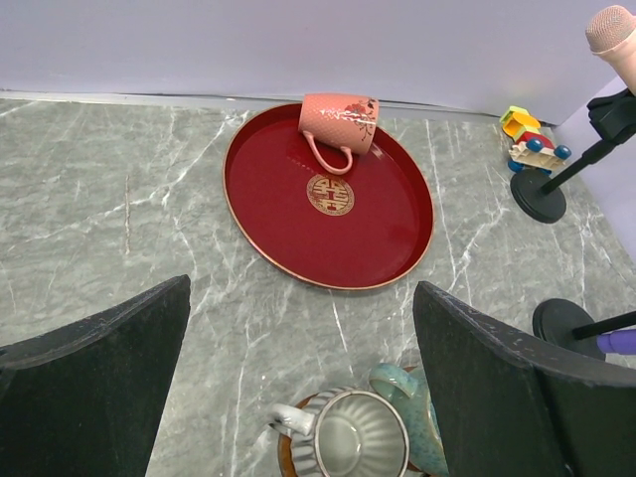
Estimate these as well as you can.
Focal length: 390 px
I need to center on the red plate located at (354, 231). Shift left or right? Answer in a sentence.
The side of the gripper that the red plate located at (354, 231) is on is the right.
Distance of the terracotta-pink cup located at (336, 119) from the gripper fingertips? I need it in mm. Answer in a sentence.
The terracotta-pink cup located at (336, 119) is located 425mm from the end effector's fingertips.
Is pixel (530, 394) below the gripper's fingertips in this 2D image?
Yes.
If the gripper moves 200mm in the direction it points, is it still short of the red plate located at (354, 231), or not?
yes
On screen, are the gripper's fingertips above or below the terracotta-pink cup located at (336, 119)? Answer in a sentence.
In the photo, the gripper's fingertips are below the terracotta-pink cup located at (336, 119).
